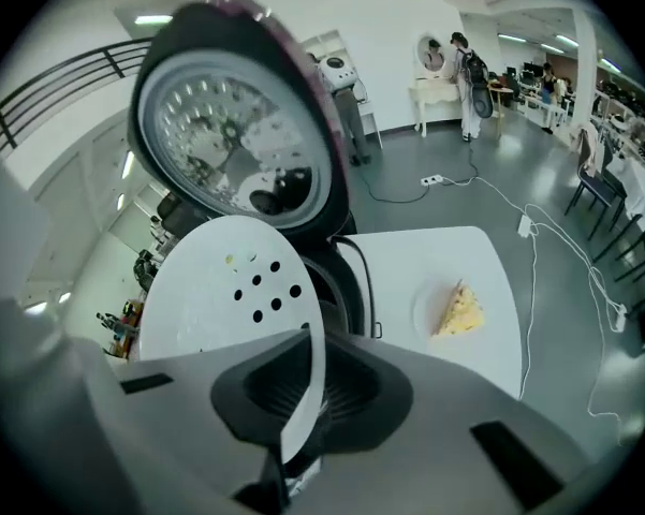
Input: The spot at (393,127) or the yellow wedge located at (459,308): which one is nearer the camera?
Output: the yellow wedge located at (459,308)
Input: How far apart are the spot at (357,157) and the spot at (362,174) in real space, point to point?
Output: 0.9 ft
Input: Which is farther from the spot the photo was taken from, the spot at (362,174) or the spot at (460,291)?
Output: the spot at (362,174)
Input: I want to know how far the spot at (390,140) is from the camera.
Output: 7.4 ft
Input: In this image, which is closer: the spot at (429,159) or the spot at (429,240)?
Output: the spot at (429,240)
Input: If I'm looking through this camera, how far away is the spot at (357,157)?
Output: 6.4 ft
